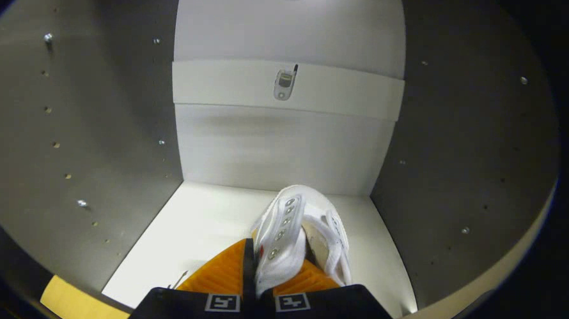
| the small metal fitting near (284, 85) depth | 26.0cm |
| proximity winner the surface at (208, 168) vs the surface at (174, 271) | the surface at (174, 271) |
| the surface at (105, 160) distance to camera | 14.5cm |
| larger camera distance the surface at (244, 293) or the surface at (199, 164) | the surface at (199, 164) |
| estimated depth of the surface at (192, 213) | 27.2cm |
